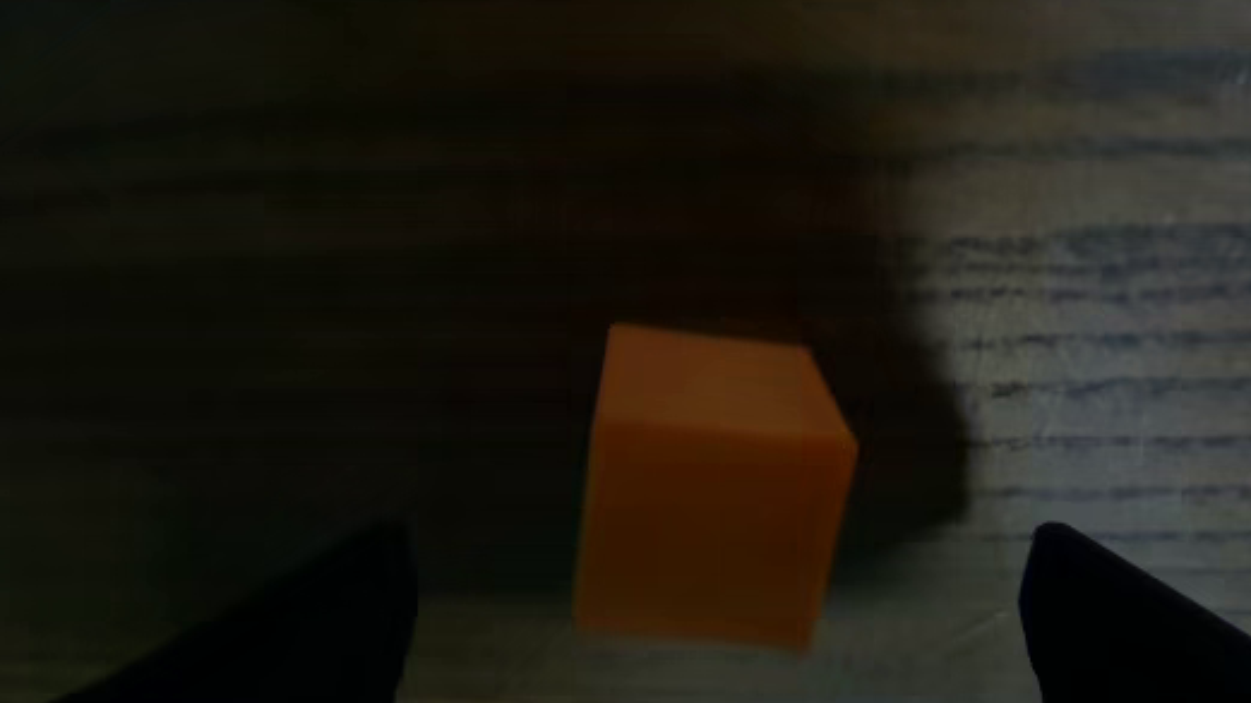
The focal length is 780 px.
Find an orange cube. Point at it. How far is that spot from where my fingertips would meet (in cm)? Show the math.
Where the fingertips would meet: pixel (709, 570), depth ≈ 9.6 cm
Orange cube: pixel (721, 440), depth ≈ 7.5 cm
Forward = object depth - fingertip depth = 7.5 - 9.6 = -2.1 cm
Right of the fingertips ≈ 0.1 cm
Down from the fingertips ≈ -2.1 cm
Total distance = √(forward² + right² + down²) = √((-2.1)² + 0.1² + (-2.1)²) = 3.0 cm
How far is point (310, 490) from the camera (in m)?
0.10
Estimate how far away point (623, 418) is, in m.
0.07
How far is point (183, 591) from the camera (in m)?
0.10
